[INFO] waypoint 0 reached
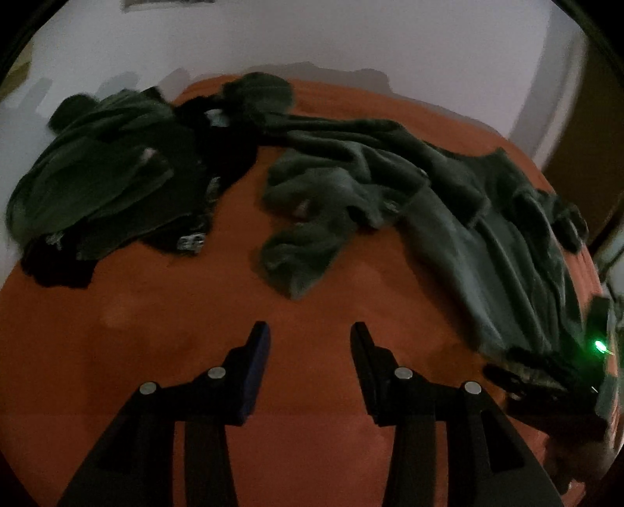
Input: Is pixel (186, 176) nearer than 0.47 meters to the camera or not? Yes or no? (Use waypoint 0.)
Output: yes
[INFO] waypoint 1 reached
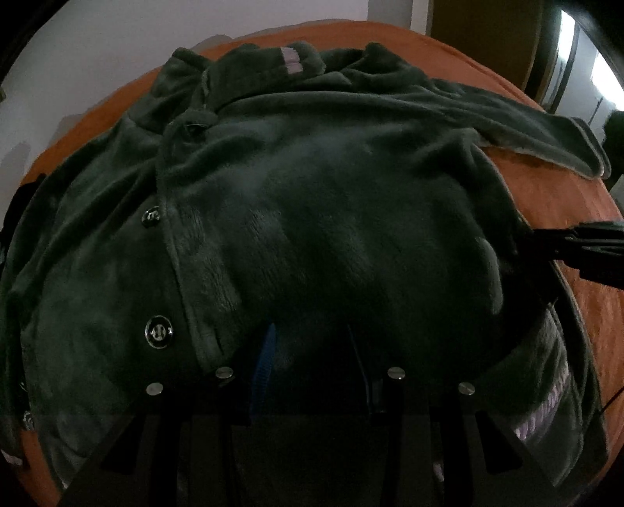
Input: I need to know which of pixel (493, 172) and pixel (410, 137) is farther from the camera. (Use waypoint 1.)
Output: pixel (410, 137)
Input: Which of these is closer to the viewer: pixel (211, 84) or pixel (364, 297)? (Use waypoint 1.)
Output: pixel (364, 297)
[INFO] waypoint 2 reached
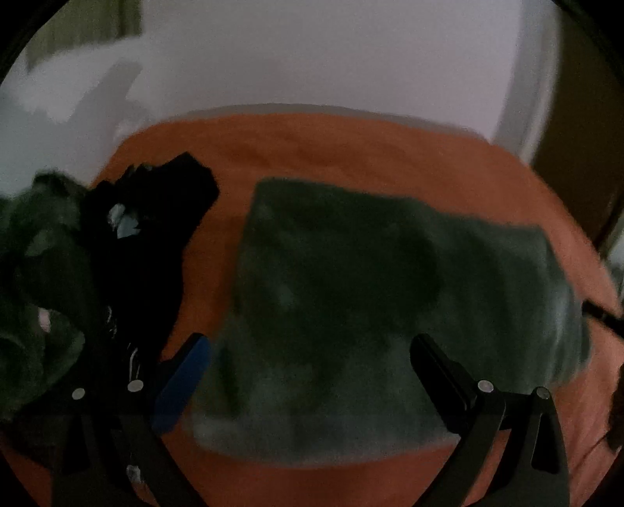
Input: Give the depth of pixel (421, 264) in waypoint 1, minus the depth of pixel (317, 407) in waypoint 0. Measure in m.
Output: -0.050 meters
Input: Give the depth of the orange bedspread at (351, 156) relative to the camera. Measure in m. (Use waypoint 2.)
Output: 0.400 meters
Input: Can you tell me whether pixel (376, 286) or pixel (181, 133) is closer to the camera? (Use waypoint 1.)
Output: pixel (376, 286)
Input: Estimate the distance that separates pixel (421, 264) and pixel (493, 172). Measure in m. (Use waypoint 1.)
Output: 0.100 meters
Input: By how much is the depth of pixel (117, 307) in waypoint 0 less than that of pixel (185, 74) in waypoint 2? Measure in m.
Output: 0.273 meters
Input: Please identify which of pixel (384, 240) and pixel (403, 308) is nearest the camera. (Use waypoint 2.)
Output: pixel (403, 308)
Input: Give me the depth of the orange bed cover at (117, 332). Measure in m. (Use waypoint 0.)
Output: 0.195 meters
